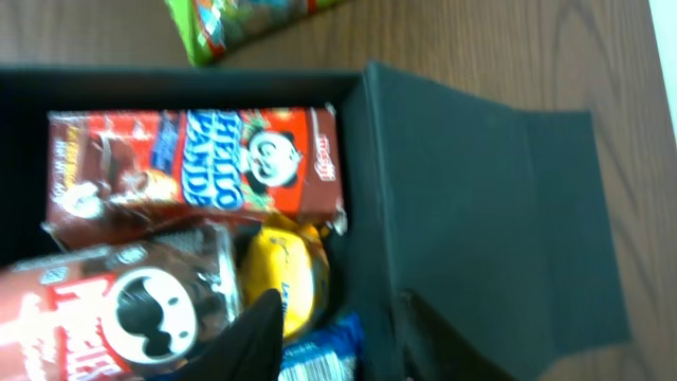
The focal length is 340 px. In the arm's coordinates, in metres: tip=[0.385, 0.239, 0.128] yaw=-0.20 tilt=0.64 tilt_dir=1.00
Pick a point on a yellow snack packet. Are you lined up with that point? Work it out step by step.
Yellow snack packet: pixel (286, 265)
Where the gripper would land if lowered vertically: (293, 283)
Offset right in the image ≈ -0.003 m
Offset up in the image ≈ 0.009 m
Image right, in the arm's axes = (cos(yaw), sin(yaw)) = (cos(-0.20), sin(-0.20)) = (0.980, -0.199)
Image up, in the arm's axes = (-sin(yaw), cos(yaw)) = (0.199, 0.980)
Move = offset right * image right + offset up * image up = -0.003 * (0.980, -0.199) + 0.009 * (0.199, 0.980) = (-0.001, 0.009) m
New position = tip + move = (0.385, 0.239) + (-0.001, 0.009) = (0.384, 0.248) m
Length of the move = sqrt((-0.001)^2 + 0.009^2) = 0.009 m
Lined up (within 0.02 m)? 0.009 < 0.02, so yes
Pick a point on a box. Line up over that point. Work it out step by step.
Box: pixel (476, 271)
Where the gripper would land if lowered vertically: (293, 283)
Offset right in the image ≈ 0.109 m
Offset up in the image ≈ 0.004 m
Image right, in the arm's axes = (cos(yaw), sin(yaw)) = (cos(-0.20), sin(-0.20)) = (0.980, -0.199)
Image up, in the arm's axes = (-sin(yaw), cos(yaw)) = (0.199, 0.980)
Move = offset right * image right + offset up * image up = 0.109 * (0.980, -0.199) + 0.004 * (0.199, 0.980) = (0.108, -0.018) m
New position = tip + move = (0.385, 0.239) + (0.108, -0.018) = (0.493, 0.221) m
Length of the move = sqrt(0.108^2 + (-0.018)^2) = 0.109 m
Lined up already (within 0.02 m)? 0.109 >= 0.02, so no
